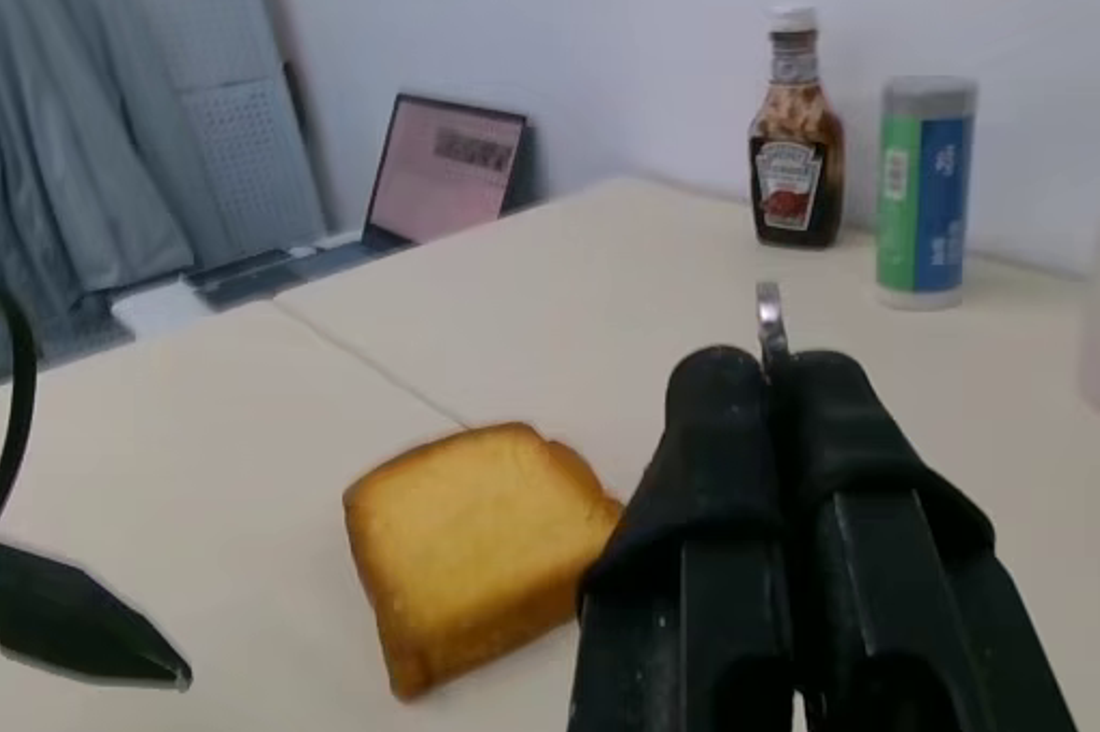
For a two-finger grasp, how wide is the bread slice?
10.3 centimeters.
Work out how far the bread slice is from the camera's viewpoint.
35.6 centimeters.
